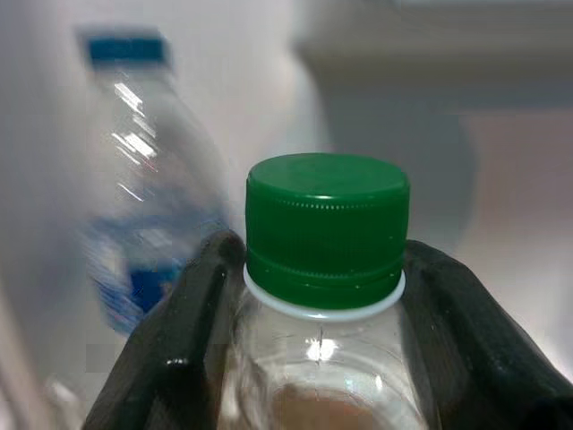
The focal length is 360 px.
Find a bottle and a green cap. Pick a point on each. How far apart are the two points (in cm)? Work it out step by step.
Bottle: at (337, 305), depth ≈ 6.7 cm
Green cap: at (327, 214), depth ≈ 5.9 cm
Gap in the image plane ≈ 1.7 cm
Depth gap = 6.7 - 5.9 = 0.8 cm
Total distance = sqrt(gap in the image plane^2 + depth gap^2) = sqrt(1.7^2 + 0.8^2) = 1.9 cm
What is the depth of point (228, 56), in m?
0.188
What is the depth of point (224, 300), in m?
0.067
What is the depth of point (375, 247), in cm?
6.3
